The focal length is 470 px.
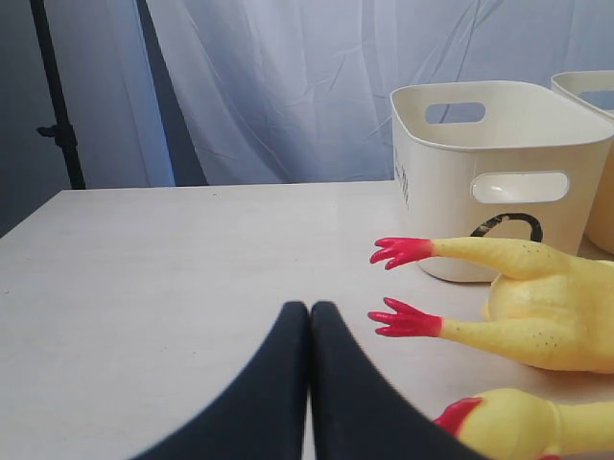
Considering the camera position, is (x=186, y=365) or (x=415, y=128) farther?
(x=415, y=128)

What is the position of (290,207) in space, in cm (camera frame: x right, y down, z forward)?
(-2.1, -0.2, 64.6)

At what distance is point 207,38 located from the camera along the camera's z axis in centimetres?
84.0

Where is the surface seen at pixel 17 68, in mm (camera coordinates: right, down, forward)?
(-541, -264, 898)

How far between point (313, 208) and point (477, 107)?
33.6 cm

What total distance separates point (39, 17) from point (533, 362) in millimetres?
790

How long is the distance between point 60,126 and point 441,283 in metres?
0.66

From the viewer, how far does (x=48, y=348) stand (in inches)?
16.65

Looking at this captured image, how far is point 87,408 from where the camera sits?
361 millimetres

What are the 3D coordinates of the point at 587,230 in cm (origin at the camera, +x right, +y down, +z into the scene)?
(29.5, 2.3, 49.9)

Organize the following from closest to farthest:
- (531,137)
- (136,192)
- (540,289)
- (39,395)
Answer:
(540,289) → (39,395) → (531,137) → (136,192)

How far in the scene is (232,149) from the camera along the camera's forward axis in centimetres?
95.8

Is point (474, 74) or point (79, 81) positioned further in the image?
point (79, 81)

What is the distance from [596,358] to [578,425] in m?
0.09

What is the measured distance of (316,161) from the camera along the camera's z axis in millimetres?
907

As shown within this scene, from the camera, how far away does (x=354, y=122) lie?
2.777 ft

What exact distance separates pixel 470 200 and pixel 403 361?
148mm

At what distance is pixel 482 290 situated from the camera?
45.7cm

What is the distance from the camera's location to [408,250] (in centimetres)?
35.1

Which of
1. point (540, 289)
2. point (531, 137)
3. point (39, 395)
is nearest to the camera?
point (540, 289)

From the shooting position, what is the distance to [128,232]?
0.61 m

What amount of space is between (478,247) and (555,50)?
57.6 centimetres

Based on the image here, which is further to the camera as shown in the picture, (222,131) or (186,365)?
(222,131)
